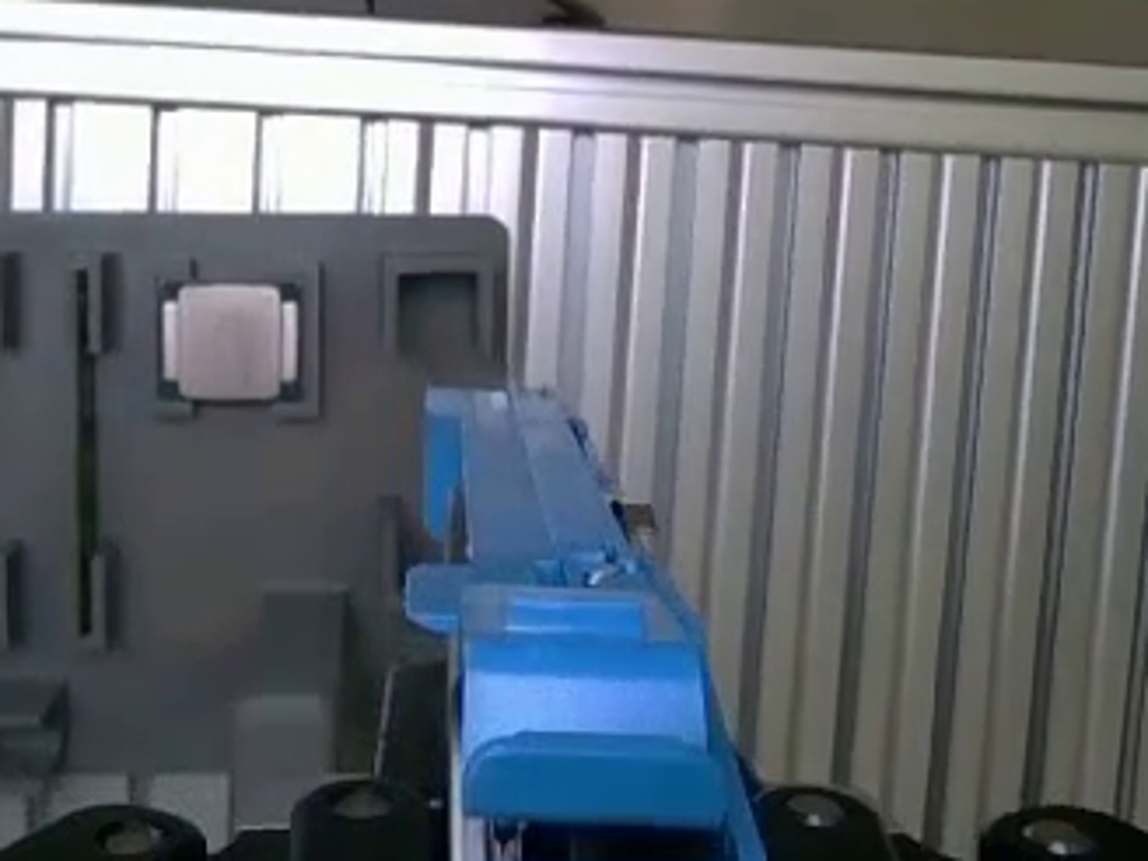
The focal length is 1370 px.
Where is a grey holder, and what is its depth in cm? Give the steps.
Pixel: (187, 386)
Opposite edges: (229, 218), (229, 771)
Apparent size = 771 - 218 = 553 px
Physical size: about 21.5 cm
Distance from the camera = focal length * physical size / apparent size = 1370 * 21.5 / 553 = 53.3 cm
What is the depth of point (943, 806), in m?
0.55
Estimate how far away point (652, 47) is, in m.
0.53
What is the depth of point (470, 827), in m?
0.10
